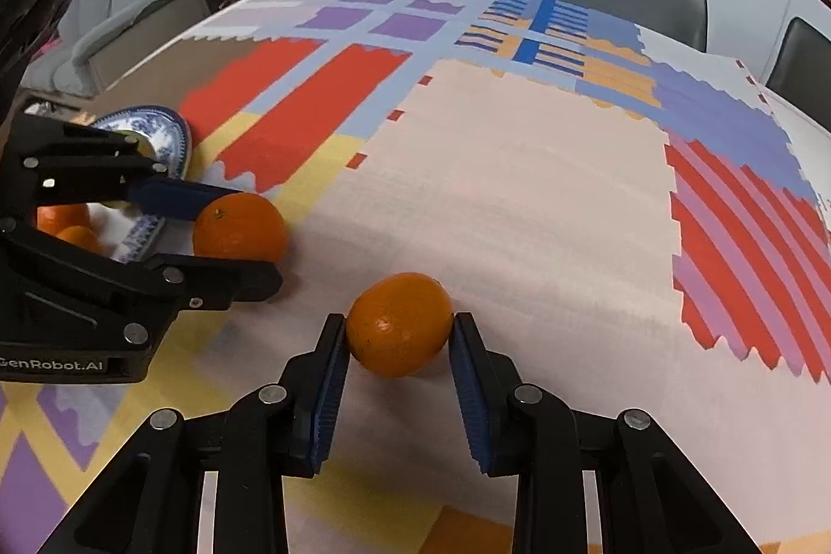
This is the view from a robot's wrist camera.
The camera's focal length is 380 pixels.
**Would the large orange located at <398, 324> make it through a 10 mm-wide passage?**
no

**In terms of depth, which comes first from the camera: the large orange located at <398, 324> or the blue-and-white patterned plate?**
The large orange is the nearer one.

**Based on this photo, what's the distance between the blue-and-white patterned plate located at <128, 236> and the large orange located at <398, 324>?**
Around 170 mm, point to point.

